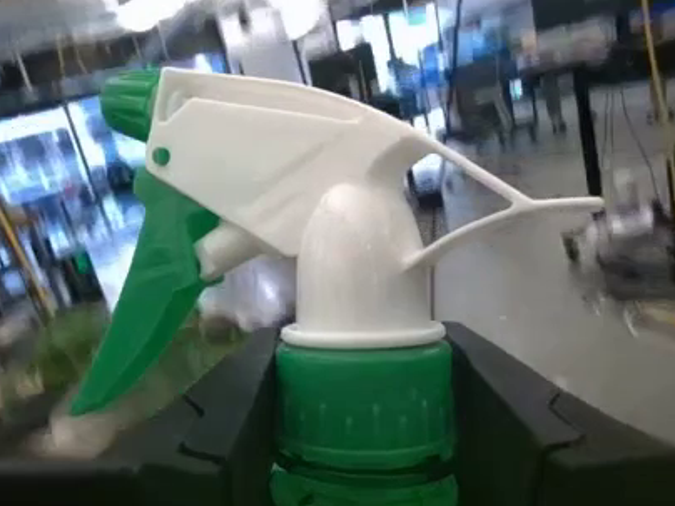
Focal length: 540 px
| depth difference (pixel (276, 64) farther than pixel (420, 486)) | 185.1 in |
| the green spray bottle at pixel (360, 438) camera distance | 3.2 in |
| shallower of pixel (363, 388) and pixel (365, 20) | pixel (363, 388) |
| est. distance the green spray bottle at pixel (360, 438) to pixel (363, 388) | 0.3 in |
